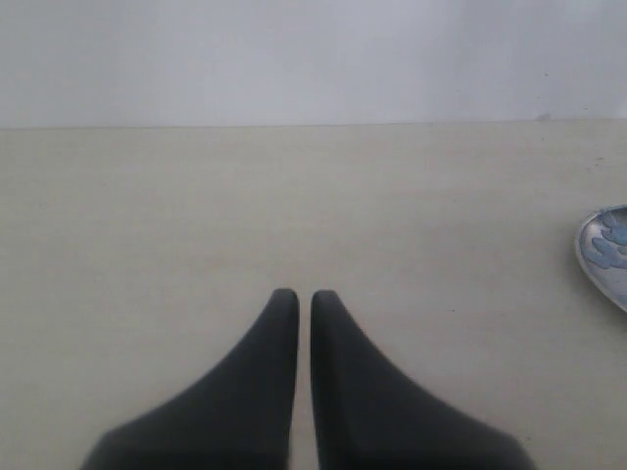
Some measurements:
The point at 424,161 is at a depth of 23 inches.
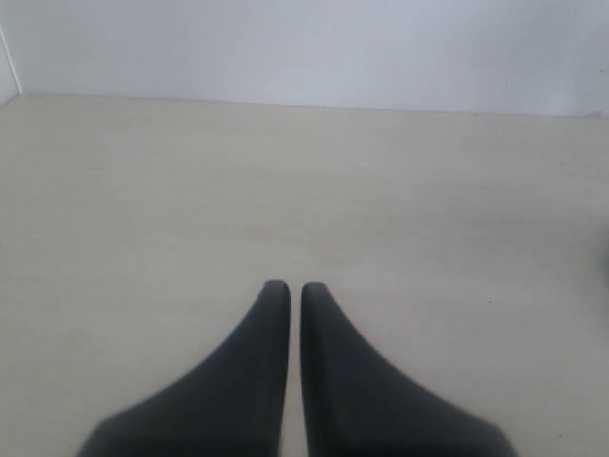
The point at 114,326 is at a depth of 13 inches.
